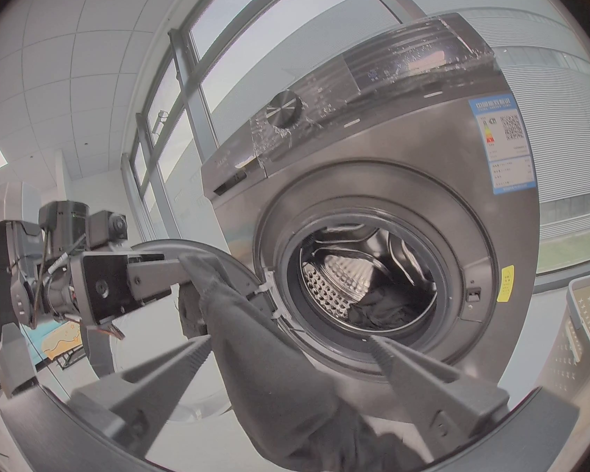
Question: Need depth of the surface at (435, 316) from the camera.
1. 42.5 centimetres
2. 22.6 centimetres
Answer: 2.

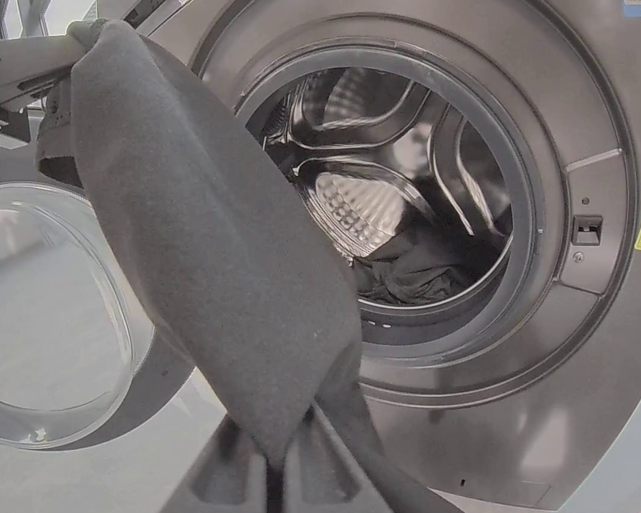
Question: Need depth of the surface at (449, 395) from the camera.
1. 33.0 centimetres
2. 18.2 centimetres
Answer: 1.

